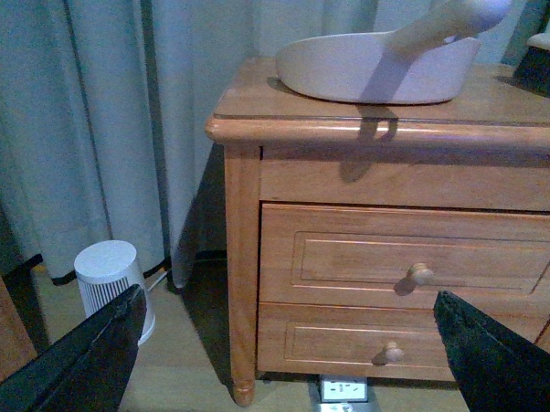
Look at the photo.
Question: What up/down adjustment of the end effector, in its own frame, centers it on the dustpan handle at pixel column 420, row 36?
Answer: 0.055 metres up

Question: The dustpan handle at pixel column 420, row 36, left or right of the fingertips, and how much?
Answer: 0.128 metres right

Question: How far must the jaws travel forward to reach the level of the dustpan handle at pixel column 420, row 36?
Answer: 0.262 metres

